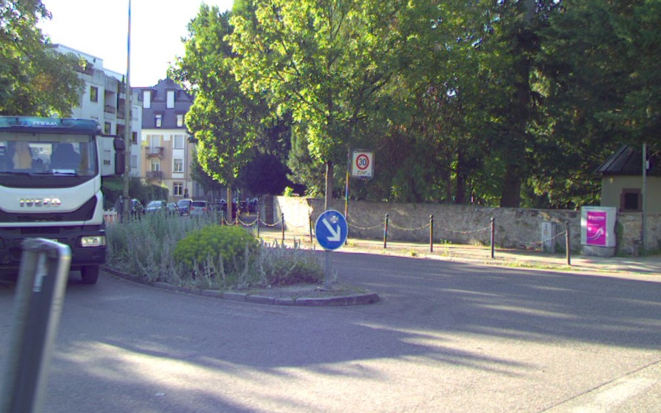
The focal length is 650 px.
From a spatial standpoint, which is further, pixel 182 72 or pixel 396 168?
pixel 182 72

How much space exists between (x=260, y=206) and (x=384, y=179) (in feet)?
52.1

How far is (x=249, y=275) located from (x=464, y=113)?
17979mm

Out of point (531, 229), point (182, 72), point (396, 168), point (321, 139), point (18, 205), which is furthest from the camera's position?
point (182, 72)

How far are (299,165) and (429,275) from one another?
19.9 meters

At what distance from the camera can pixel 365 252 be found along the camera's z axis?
19166mm

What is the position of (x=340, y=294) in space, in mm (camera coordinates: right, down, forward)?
(114, 1201, 9494)

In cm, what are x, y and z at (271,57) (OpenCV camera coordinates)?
(-211, -508, 2295)

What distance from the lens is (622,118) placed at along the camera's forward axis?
2499 cm

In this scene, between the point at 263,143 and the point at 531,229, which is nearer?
the point at 531,229

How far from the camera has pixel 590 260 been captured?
56.0ft

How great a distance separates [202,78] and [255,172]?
39.8ft

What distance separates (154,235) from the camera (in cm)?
1305

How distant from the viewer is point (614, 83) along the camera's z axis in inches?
1027

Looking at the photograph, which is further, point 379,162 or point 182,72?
point 182,72

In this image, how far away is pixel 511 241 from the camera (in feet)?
69.2

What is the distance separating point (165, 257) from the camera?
11417mm

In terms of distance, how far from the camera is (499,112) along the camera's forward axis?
28.2 meters

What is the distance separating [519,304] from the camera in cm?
959

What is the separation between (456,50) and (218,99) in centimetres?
1273

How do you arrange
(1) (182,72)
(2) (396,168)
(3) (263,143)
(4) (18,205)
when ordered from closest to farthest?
(4) (18,205) < (2) (396,168) < (1) (182,72) < (3) (263,143)

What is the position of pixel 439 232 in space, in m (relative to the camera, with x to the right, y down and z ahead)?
(3.64, 0.83, 23.35)

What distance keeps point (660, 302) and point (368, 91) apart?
1253 cm
